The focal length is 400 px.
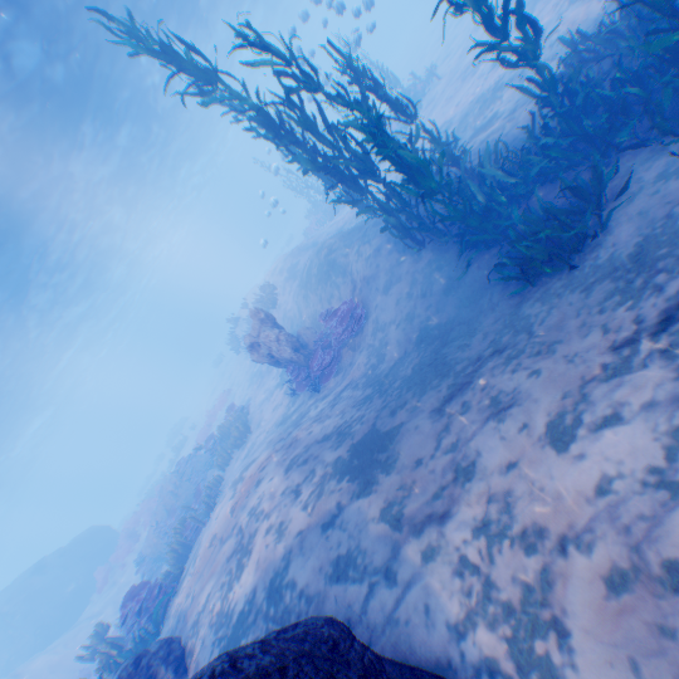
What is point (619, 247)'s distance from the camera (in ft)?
17.5

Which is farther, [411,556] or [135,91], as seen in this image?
[135,91]

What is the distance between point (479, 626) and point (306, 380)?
35.4ft

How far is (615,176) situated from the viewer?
6.34 meters

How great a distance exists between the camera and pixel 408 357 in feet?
28.7

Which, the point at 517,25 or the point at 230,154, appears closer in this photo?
the point at 517,25

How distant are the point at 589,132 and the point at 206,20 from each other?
89.1 ft

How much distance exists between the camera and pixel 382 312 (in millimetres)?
10780

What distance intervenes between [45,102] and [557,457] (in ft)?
65.7

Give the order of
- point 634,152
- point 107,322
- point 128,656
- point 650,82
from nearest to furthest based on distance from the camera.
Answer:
point 634,152
point 650,82
point 128,656
point 107,322

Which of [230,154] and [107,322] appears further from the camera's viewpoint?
[230,154]

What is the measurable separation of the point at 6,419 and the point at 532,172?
39938 millimetres

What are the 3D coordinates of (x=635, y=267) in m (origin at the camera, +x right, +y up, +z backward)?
(3.54, 0.85, -4.73)

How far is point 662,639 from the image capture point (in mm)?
2398

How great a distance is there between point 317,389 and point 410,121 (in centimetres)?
756

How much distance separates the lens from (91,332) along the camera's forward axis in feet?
140

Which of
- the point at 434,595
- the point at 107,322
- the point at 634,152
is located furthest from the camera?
the point at 107,322

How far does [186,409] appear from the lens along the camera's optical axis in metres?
52.8

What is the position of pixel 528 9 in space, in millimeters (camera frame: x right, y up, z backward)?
(7036, 12194, -15119)

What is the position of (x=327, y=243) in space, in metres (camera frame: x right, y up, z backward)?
(-0.42, 3.51, -14.96)

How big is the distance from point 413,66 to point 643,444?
41.3 m

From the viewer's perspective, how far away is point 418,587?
402 centimetres

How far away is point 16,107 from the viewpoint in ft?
46.7
